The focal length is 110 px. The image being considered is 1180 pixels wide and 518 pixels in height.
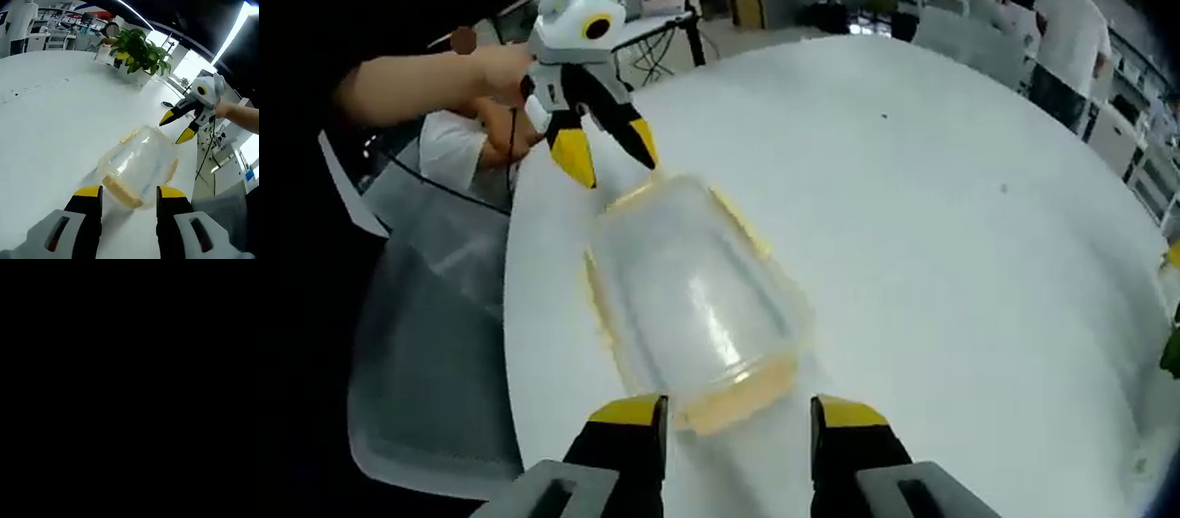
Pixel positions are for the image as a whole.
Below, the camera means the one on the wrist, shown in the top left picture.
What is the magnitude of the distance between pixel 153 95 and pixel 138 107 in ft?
0.982

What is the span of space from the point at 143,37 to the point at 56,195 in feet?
2.432

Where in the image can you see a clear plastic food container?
(138, 164)

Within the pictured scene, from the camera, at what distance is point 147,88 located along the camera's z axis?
766 mm

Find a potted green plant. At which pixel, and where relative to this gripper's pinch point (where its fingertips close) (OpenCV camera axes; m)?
[140, 53], offset (0.057, -0.448, 0.369)

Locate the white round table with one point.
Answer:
(24, 135)

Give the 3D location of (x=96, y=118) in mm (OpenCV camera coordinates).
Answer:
(-92, -29, 307)

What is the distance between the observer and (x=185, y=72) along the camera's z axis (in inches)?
170.71

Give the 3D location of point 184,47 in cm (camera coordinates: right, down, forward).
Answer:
(254.1, -386.2, 387.2)

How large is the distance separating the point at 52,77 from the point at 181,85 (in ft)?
13.003

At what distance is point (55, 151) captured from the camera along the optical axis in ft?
0.609

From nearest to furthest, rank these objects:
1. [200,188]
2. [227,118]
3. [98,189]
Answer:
1. [98,189]
2. [227,118]
3. [200,188]

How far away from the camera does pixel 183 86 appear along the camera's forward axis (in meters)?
3.446

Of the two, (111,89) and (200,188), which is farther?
(200,188)

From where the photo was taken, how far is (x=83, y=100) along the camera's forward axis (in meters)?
0.333

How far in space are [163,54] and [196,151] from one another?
53.6cm

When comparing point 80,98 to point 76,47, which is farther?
point 76,47

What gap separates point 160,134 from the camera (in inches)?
10.49

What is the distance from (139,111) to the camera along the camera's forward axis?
0.458 meters

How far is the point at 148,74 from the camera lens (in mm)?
583
